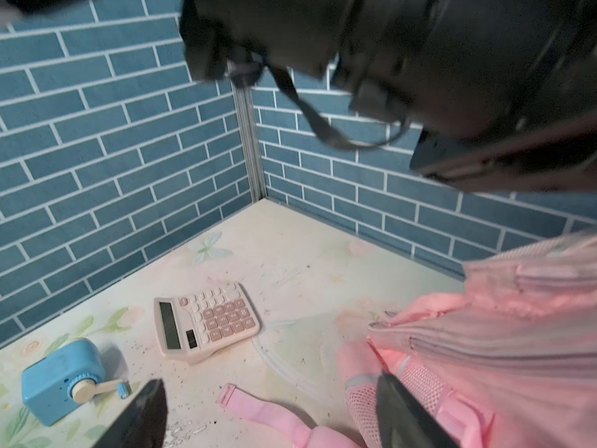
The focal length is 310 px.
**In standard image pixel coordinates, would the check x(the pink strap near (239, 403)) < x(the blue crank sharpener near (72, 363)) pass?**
No

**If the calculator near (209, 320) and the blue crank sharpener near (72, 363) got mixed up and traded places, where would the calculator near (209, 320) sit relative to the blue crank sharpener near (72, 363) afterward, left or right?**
Left

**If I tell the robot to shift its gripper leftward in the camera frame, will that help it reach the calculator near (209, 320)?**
Yes

